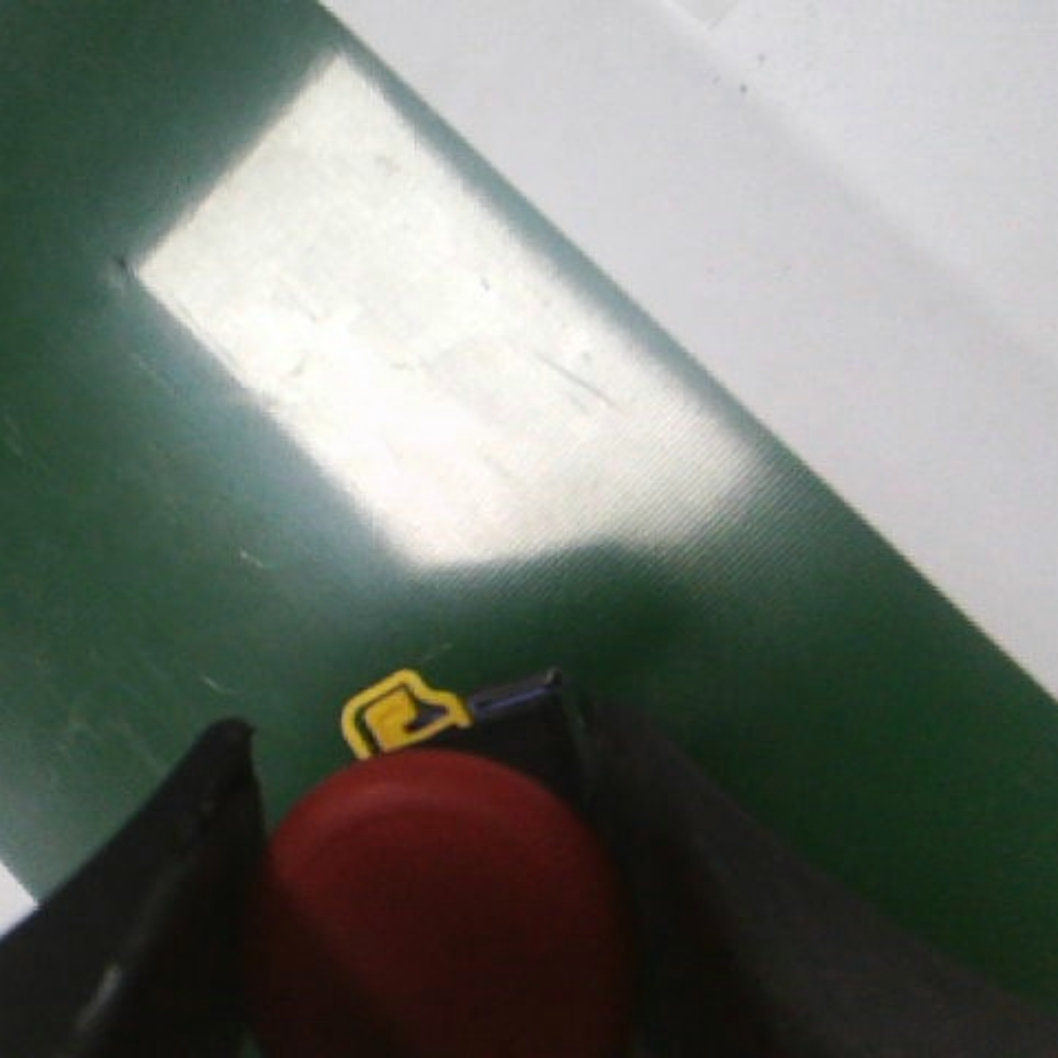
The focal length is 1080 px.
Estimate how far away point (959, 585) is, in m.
0.250
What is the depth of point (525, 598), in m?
0.190
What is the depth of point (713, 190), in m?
0.263
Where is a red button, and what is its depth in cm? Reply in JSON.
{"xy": [437, 913], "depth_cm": 9.7}
